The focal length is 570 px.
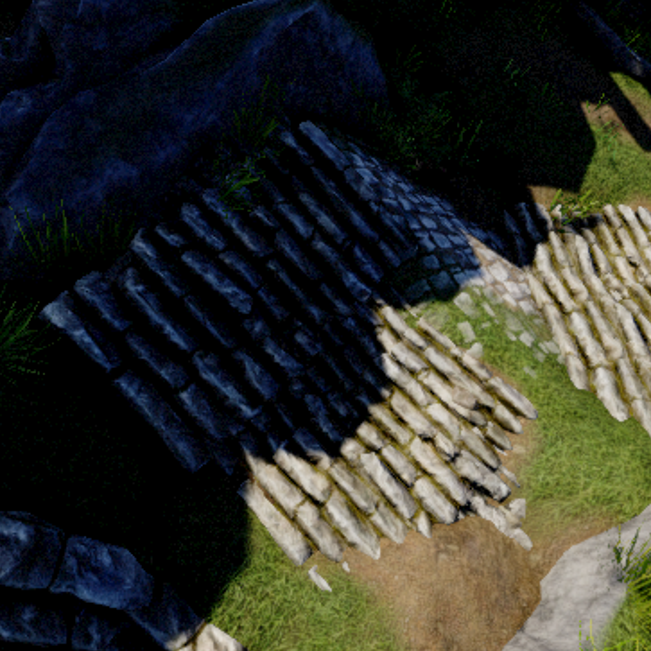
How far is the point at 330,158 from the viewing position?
7.21m

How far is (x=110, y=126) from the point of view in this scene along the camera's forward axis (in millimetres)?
6306

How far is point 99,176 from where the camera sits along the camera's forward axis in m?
6.20

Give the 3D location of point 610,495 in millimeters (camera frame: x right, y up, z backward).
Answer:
(2900, -1689, -6060)

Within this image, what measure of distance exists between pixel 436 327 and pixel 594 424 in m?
2.03

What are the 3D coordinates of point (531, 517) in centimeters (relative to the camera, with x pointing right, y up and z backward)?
(213, -194, -620)

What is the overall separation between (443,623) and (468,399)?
2211mm

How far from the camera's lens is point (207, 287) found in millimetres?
6273

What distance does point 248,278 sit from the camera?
21.0 feet

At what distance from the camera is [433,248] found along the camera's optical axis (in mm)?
7595

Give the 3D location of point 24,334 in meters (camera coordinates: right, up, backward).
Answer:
(-2.84, -0.05, -5.49)

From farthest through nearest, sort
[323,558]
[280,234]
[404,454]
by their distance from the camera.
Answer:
[280,234] → [404,454] → [323,558]

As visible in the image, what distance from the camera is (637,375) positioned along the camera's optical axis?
7625 mm

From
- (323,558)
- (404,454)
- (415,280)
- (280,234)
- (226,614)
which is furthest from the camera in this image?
(415,280)

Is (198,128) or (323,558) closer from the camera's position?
(323,558)

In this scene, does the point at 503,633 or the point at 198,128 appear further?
the point at 198,128

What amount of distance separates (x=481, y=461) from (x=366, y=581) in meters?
1.77

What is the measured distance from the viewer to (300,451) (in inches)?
244

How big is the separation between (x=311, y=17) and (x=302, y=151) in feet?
5.98

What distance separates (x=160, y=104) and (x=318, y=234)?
241 centimetres

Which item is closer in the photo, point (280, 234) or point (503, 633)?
point (503, 633)

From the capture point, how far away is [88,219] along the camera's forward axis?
6.36 metres

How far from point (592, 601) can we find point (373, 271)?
3.94m
